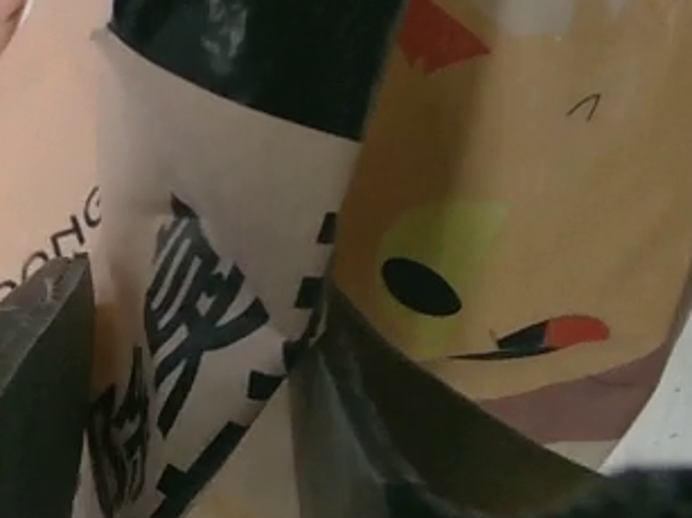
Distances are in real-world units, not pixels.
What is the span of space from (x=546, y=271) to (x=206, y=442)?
6.5cm

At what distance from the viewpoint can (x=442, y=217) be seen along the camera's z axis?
0.483ft

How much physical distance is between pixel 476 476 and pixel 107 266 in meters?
0.060

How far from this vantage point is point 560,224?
15.2 cm

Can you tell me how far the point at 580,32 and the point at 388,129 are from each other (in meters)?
0.030

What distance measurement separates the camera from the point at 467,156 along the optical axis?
14.4 cm

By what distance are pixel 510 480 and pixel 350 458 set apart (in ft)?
0.043

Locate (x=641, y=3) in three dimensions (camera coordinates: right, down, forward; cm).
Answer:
(4.1, -3.7, 14.2)

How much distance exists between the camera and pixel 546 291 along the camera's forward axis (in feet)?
0.517

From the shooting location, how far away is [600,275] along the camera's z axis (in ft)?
0.526

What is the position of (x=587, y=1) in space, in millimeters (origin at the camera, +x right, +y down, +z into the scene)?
(33, -36, 139)

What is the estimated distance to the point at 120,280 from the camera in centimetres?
11.5

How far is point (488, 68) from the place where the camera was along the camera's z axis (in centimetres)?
14.0

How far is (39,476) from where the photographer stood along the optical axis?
0.358 feet

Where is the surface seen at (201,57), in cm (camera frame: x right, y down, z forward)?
(-1.4, -2.0, 9.4)

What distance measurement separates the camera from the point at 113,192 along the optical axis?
0.356 ft
